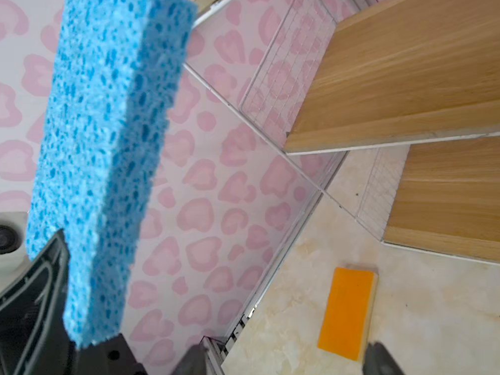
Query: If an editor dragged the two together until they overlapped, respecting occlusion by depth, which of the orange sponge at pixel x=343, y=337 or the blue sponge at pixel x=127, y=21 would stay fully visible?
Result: The blue sponge
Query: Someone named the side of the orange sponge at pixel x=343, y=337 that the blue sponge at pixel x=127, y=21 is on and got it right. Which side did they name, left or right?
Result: Left
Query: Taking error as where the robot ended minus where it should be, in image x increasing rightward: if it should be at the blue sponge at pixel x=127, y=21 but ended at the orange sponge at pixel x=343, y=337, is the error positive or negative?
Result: Positive
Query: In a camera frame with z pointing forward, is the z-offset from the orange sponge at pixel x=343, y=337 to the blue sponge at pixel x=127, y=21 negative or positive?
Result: Negative
